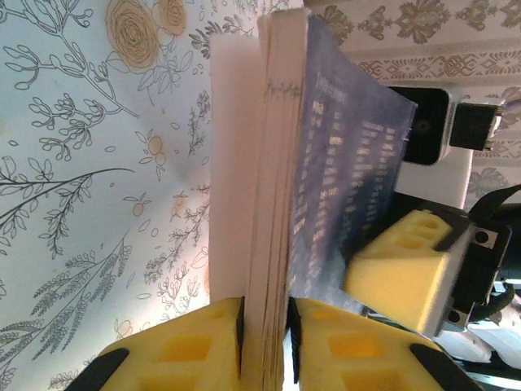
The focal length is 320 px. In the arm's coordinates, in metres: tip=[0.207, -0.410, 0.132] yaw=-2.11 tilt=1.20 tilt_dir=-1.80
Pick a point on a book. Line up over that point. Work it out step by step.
Book: at (275, 248)
Where the gripper would land: (26, 261)
Gap right in the picture: about -0.013 m (measured in the arm's xy plane; from this camera angle, the point appears right of the landing spot)
Gap up in the picture: about 0.025 m
Picture right, in the arm's axes = (cos(yaw), sin(yaw)) = (cos(-2.11), sin(-2.11)) = (-0.513, -0.858)
Picture up, in the arm's axes = (-sin(yaw), cos(yaw)) = (0.858, -0.513)
Move = gap right * picture right + gap up * picture up = -0.013 * (-0.513, -0.858) + 0.025 * (0.858, -0.513) = (0.028, -0.002) m
Target = tip + move = (0.207, -0.410) + (0.028, -0.002) = (0.235, -0.412) m
Length of the move = sqrt(0.028^2 + (-0.002)^2) = 0.028 m
Lined up before the move (within 0.02 m)? 0.028 >= 0.02, so no
